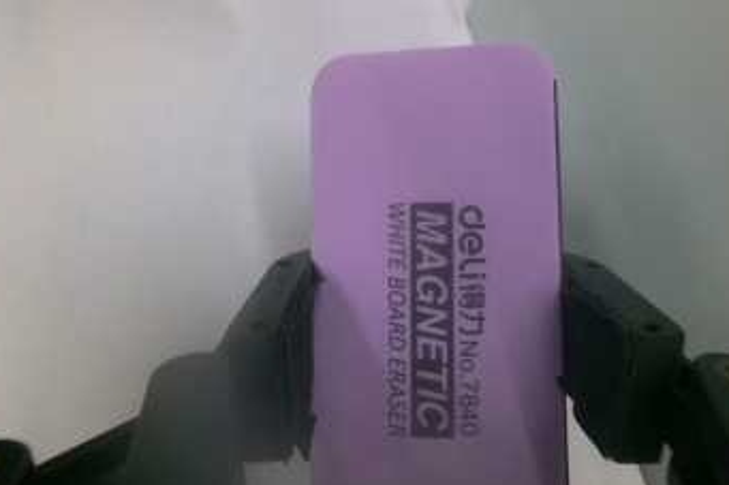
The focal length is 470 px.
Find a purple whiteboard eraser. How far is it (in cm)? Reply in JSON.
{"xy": [439, 400], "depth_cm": 7.9}
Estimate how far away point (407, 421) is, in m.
0.08
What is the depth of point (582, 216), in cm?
15.0
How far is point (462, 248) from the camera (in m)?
0.08
